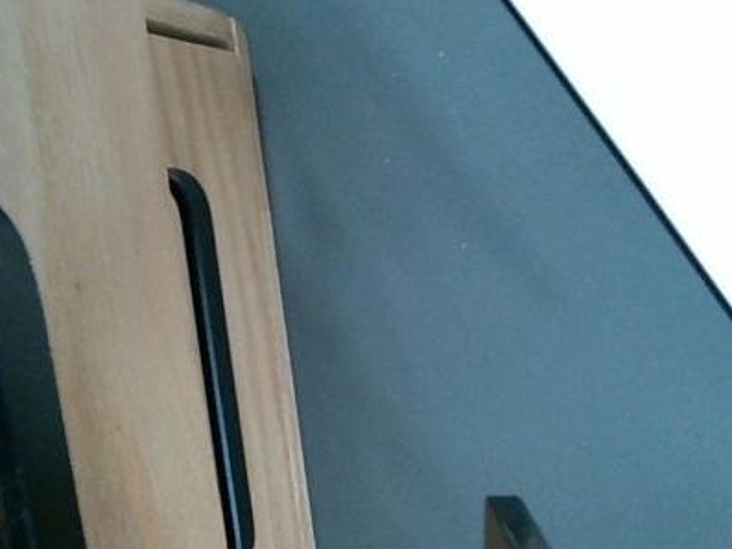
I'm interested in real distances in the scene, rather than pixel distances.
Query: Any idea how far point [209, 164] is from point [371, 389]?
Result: 6.1 inches
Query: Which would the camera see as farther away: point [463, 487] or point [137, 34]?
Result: Point [463, 487]
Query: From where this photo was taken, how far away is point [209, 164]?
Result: 13.2 inches
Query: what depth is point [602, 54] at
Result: 12.8 inches
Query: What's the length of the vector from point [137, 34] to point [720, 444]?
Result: 12.4 inches
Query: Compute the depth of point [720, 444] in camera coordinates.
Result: 13.7 inches
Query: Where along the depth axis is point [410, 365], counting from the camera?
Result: 15.4 inches
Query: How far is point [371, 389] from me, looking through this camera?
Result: 15.8 inches
